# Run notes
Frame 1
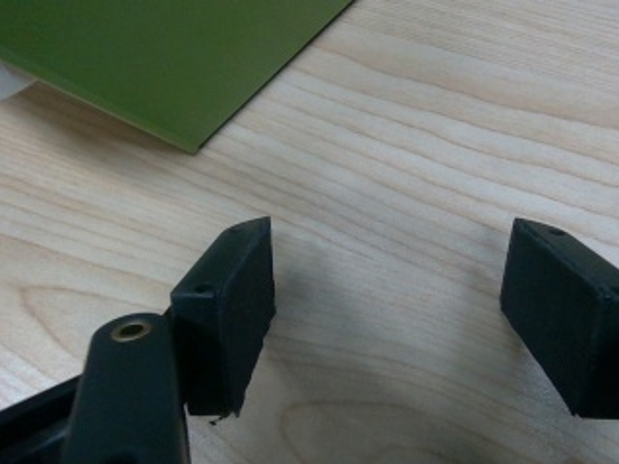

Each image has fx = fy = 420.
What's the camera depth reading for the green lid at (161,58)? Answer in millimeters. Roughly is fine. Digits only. 103
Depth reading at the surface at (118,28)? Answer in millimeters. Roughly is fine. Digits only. 91
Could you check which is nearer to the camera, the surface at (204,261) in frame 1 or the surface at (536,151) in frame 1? surface at (204,261) in frame 1
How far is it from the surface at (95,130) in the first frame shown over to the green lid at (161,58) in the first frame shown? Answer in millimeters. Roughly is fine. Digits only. 50
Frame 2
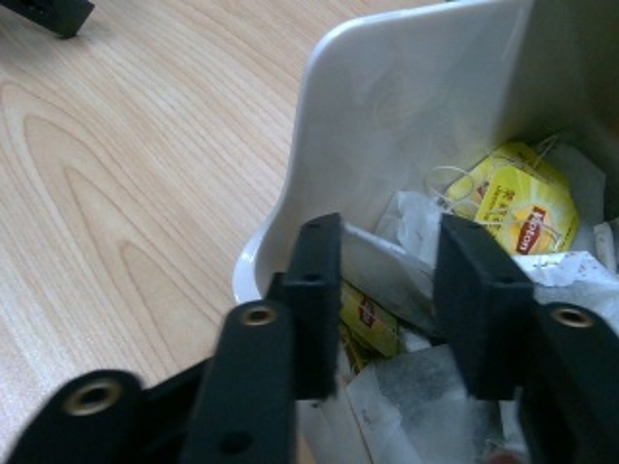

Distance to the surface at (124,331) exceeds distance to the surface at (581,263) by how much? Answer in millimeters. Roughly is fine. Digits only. 49
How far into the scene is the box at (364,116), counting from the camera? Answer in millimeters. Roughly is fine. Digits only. 95
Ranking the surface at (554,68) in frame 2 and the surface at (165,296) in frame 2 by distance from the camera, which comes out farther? surface at (165,296) in frame 2
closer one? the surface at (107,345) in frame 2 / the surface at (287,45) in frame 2 surface at (107,345) in frame 2
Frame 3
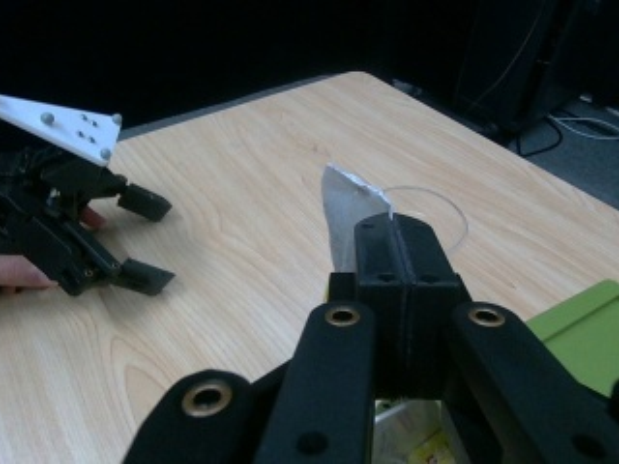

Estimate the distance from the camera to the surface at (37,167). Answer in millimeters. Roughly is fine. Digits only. 287
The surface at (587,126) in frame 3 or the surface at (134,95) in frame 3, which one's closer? surface at (134,95) in frame 3
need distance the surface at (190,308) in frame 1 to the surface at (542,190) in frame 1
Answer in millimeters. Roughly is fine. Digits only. 101
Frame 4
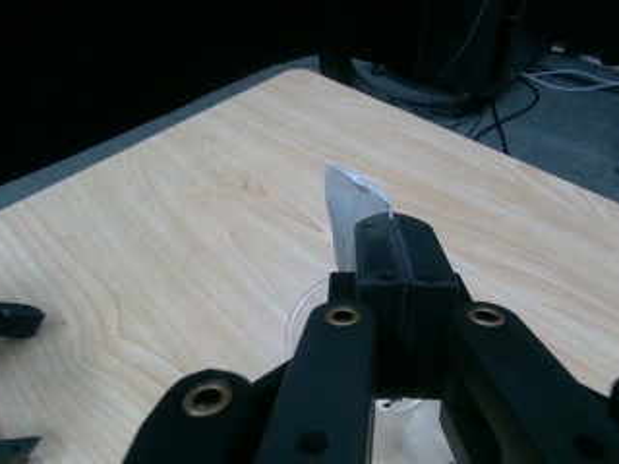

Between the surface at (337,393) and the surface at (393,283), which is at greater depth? surface at (393,283)
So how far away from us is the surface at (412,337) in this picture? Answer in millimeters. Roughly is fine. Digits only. 80
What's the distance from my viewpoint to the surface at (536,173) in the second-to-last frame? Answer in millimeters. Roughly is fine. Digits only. 477
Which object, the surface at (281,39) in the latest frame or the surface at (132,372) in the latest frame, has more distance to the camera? surface at (281,39) in the latest frame
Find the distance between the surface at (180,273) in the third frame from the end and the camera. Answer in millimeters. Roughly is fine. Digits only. 173
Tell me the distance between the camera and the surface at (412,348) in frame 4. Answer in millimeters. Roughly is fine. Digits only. 81
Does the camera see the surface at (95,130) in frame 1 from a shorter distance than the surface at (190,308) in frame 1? no
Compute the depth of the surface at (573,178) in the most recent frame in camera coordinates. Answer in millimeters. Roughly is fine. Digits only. 1275
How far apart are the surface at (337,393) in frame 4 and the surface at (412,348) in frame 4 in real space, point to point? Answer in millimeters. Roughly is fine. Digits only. 30
